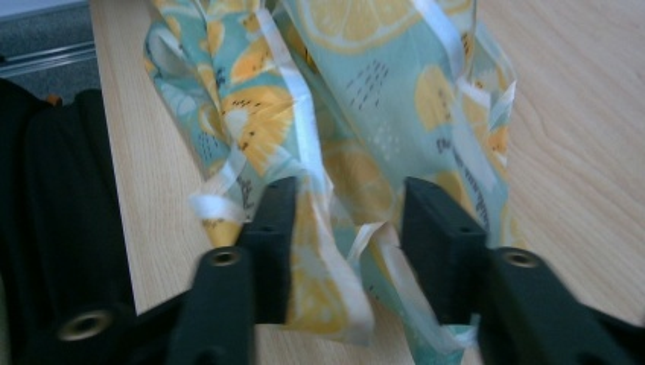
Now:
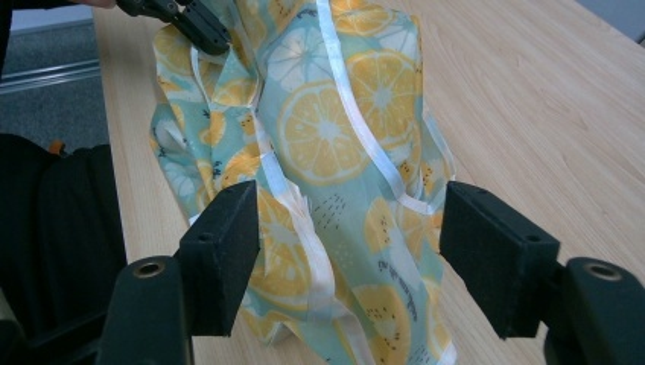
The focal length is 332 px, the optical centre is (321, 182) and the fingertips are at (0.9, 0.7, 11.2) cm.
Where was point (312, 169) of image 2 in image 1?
[342, 33]
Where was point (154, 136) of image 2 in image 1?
[148, 54]
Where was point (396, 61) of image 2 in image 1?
out of view
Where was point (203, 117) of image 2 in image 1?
[201, 30]
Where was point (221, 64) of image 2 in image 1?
out of view
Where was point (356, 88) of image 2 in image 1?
out of view
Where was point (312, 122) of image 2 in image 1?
out of view
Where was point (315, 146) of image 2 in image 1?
[345, 1]
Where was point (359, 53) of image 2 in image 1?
out of view
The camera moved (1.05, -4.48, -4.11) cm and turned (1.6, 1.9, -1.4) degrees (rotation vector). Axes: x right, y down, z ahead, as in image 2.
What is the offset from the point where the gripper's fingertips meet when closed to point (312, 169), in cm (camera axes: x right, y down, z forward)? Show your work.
In image 1: (342, 33)
Lens distortion: small
Corrected for the turn = (342, 33) rotated by (-1.6, -1.9, 1.4) degrees = (334, 45)
Parallax in y = 45 - 169 = -124 px
Pixels from centre = 45 - 182 = -137 px
Depth = (focal length * move down - pixels from centre * move ahead) / parallax = (332 * (-4.48) - (-137) * (-4.11)) / (-124) = (-1487.36 - 563.07) / (-124) = -2050.43 / (-124) = 16.5 cm
Right of the camera = (x - centre x) * depth / focal length = (312 - 321) * 16.5 / 332 = -0.4 cm
Down from the camera = (y - centre y) * depth / focal length = (169 - 182) * 16.5 / 332 = -0.6 cm
Offset = (right, down, depth) - fingertips = (-0.4, -0.6, 16.5) - (0.9, 0.7, 11.2) = (-1.3, -1.3, 5.3) cm
Between the fingers? no
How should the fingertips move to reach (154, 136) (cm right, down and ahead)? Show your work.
In image 1: (148, 54)
Lens distortion: small
Corrected for the turn = (148, 54) rotated by (-1.6, -1.9, 1.4) degrees = (139, 58)
Parallax in y = 58 - 136 = -78 px
Pixels from centre = 58 - 182 = -124 px
Depth = (focal length * move down - pixels from centre * move ahead) / parallax = (332 * (-4.48) - (-124) * (-4.11)) / (-78) = (-1487.36 - 509.64) / (-78) = -1997 / (-78) = 25.6 cm
Right of the camera = (x - centre x) * depth / focal length = (154 - 321) * 25.6 / 332 = -12.9 cm
Down from the camera = (y - centre y) * depth / focal length = (136 - 182) * 25.6 / 332 = -3.5 cm
Offset = (right, down, depth) - fingertips = (-12.9, -3.5, 25.6) - (0.9, 0.7, 11.2) = (-13.8, -4.2, 14.4) cm
Between the fingers? no
